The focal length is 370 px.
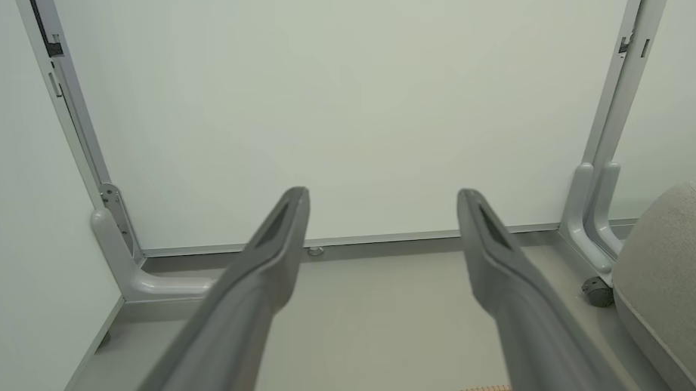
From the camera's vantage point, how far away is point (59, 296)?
52.5cm

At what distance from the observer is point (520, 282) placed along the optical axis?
76 mm

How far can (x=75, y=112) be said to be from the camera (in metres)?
0.627

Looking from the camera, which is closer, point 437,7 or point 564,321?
point 564,321

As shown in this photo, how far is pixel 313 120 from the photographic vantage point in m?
0.677

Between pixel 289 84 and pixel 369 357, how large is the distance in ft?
1.628

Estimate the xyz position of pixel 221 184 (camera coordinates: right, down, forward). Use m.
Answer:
(-0.241, -0.022, 0.729)

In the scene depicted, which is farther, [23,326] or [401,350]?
[401,350]

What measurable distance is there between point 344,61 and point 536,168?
467mm

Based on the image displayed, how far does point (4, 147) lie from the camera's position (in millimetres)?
437

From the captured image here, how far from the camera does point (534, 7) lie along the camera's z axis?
0.603m

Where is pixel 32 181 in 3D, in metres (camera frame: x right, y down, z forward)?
(-0.399, -0.018, 0.480)

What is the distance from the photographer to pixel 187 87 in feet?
2.069

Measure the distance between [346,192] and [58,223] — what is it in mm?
463

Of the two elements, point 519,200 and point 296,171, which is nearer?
point 296,171

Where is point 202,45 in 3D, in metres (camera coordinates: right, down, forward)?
(-0.234, -0.242, 0.600)

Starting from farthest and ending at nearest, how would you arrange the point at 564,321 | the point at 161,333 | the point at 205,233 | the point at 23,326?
the point at 205,233
the point at 161,333
the point at 23,326
the point at 564,321

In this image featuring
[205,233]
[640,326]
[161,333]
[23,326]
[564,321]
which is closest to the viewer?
[564,321]

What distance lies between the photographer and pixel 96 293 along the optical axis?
60.7 centimetres

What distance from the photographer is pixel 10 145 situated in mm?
444

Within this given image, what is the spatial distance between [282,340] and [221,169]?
0.335 m

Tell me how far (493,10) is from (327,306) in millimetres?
630

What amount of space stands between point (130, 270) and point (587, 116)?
0.912 meters
